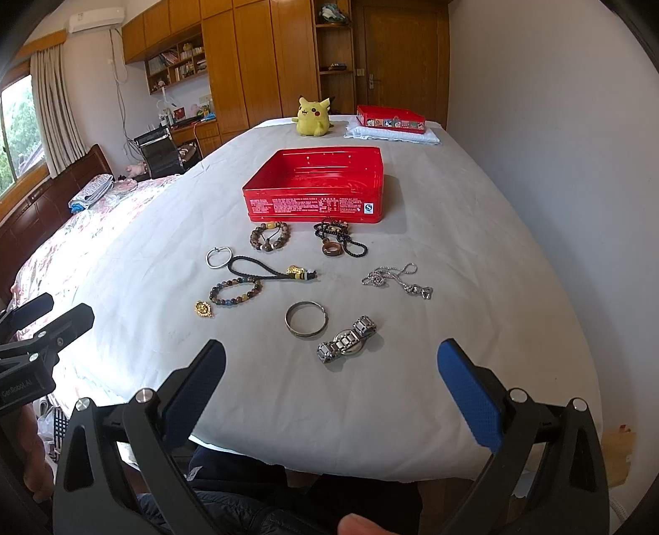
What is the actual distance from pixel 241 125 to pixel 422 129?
2.057 meters

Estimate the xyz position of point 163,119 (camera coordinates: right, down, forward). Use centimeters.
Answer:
(-214.2, -191.8, 239.5)

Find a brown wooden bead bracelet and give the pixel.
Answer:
(269, 236)

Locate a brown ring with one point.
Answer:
(336, 247)

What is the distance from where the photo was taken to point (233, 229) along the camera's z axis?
44.8cm

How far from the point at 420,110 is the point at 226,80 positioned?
2.088 meters

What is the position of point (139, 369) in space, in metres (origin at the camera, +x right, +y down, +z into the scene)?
(-0.247, 0.131, 0.245)

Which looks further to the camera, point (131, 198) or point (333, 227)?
point (131, 198)

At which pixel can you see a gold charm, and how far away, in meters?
(268, 271), 0.359 meters

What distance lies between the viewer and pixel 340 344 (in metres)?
0.261

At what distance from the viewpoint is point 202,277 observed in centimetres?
36.0

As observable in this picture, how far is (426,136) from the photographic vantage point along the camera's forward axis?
814mm

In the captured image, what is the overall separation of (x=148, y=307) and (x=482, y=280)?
499 millimetres

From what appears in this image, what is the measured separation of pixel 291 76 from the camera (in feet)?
6.011

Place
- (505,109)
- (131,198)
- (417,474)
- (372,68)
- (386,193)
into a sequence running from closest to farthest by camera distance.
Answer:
(417,474), (386,193), (505,109), (131,198), (372,68)

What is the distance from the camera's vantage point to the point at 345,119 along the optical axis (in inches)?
44.25

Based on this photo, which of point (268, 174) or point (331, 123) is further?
point (331, 123)

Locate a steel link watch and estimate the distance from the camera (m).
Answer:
(346,345), 0.260 m

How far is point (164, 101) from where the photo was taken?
91.51 inches

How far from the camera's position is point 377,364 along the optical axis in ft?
0.819

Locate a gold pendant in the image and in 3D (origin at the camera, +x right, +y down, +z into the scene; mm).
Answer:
(203, 309), at (-168, 55, 311)

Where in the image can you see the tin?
[318,181]

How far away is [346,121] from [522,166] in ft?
3.291
